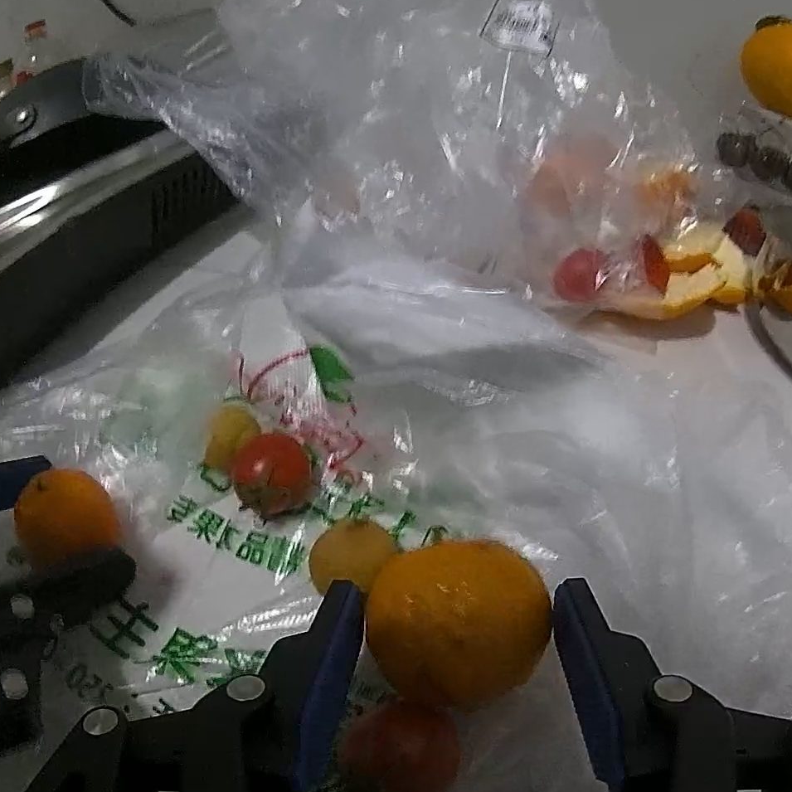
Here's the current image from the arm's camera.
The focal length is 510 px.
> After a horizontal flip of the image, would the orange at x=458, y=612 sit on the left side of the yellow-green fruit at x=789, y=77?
no
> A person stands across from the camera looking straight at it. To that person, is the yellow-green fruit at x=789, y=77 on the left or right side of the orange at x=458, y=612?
left
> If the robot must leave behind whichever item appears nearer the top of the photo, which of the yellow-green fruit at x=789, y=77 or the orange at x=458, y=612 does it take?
the orange
